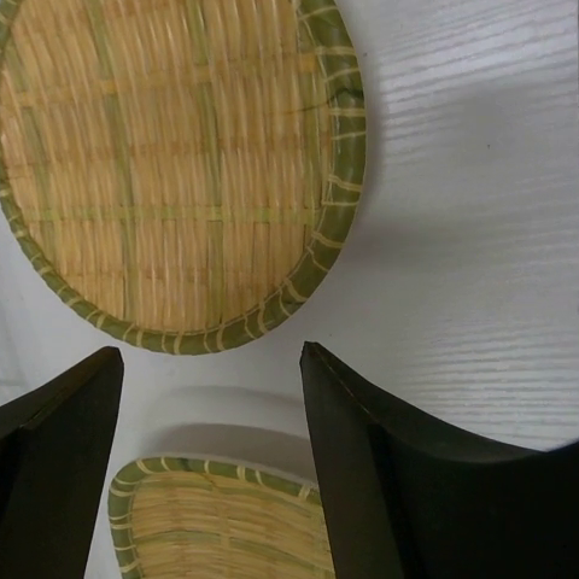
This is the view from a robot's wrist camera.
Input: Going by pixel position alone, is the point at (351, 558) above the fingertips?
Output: No.
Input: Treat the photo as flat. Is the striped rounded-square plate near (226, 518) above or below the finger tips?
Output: In the photo, the striped rounded-square plate near (226, 518) is below the finger tips.
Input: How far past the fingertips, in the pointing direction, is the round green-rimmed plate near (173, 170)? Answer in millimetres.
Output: The round green-rimmed plate near (173, 170): 90 mm.
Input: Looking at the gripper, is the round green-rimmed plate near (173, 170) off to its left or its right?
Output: Looks like left.
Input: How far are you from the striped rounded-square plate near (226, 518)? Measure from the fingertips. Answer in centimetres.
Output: Around 14.9 cm to the striped rounded-square plate near (226, 518).
